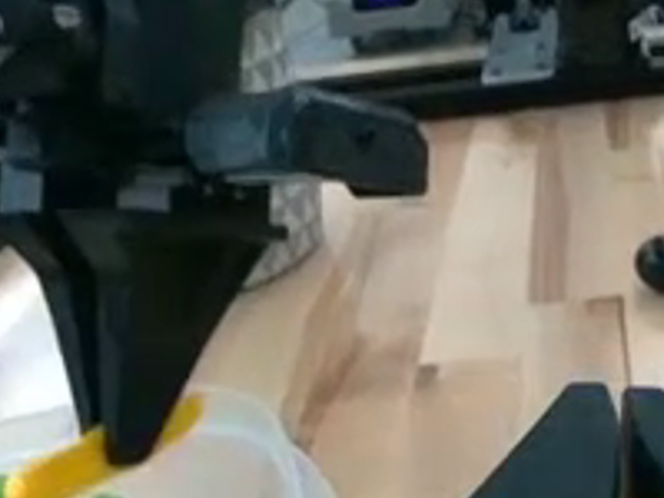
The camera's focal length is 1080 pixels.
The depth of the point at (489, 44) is 801 millimeters.
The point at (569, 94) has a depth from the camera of 718 millimeters.
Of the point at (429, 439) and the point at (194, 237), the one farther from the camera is the point at (429, 439).
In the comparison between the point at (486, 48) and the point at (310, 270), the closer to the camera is the point at (310, 270).
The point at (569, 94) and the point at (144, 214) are 479 millimeters apart.
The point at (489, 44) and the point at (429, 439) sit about 460 millimeters from each other.
